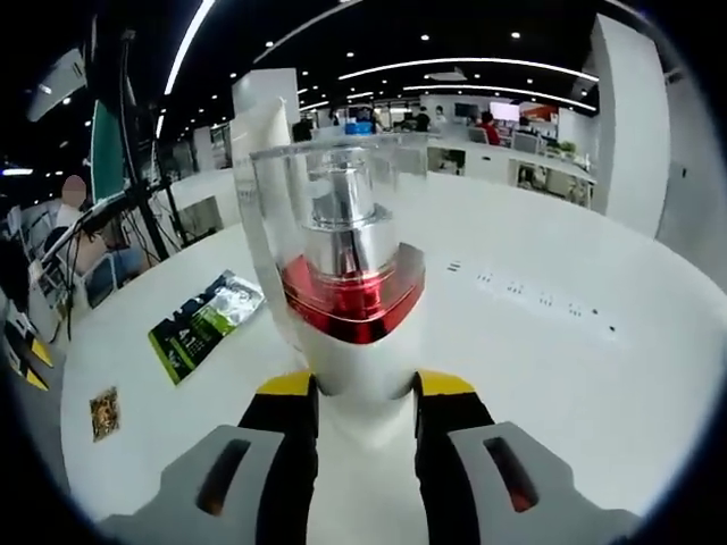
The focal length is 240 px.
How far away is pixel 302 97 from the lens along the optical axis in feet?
14.685

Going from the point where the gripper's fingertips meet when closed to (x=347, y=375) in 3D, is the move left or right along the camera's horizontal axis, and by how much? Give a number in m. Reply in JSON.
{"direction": "left", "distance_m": 0.018}

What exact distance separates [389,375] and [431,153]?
3370mm

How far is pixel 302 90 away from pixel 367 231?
6177mm

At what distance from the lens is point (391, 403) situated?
3.70 inches

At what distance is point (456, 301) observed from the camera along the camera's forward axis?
0.774ft

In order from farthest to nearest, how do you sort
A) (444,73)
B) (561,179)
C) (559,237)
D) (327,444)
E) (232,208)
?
(444,73) → (561,179) → (232,208) → (559,237) → (327,444)

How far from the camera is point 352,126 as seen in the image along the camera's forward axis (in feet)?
8.410

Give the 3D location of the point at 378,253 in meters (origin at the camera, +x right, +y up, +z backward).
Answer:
(0.004, 0.004, -0.064)

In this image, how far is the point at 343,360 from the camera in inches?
2.96

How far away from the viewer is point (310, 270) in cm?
6.7

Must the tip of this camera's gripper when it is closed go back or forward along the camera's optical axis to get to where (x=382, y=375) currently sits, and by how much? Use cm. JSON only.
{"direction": "back", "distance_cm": 4.7}

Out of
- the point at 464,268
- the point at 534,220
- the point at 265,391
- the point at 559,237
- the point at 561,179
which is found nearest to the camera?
the point at 265,391

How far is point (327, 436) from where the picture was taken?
0.132 meters

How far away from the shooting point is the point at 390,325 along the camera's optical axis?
0.230 ft

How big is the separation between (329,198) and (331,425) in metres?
0.151

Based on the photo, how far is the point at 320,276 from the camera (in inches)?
2.58

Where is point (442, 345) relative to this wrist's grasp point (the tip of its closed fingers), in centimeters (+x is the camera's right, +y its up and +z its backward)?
(5.5, -1.1, -6.3)

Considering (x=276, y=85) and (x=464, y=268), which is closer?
(x=464, y=268)

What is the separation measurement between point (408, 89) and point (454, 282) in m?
5.870

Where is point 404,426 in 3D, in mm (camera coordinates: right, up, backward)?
(27, -107, -134)

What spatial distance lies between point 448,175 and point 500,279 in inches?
23.80

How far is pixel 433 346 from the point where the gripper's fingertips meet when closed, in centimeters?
8.0

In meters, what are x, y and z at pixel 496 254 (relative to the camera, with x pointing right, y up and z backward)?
(0.187, 0.018, -0.305)

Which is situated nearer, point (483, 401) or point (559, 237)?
point (483, 401)

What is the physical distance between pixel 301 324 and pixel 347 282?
2.5 centimetres
